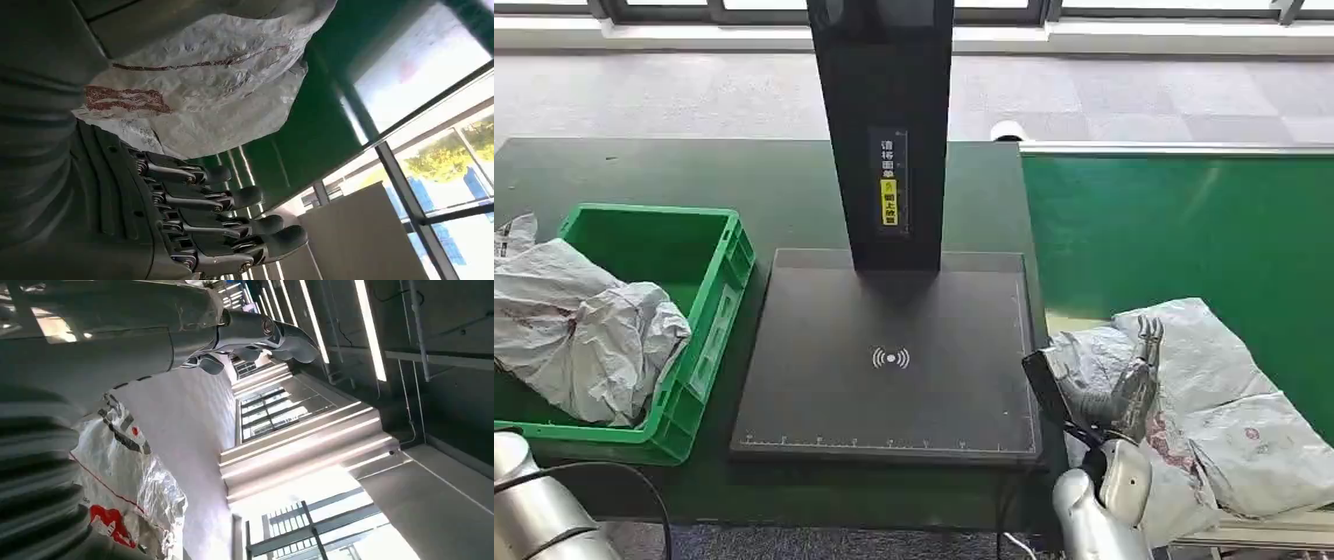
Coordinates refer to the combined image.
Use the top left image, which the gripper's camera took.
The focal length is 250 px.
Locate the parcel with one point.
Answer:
(210,82)

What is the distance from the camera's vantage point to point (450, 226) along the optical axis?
93.28 inches

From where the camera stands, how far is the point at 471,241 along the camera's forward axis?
2.263 metres
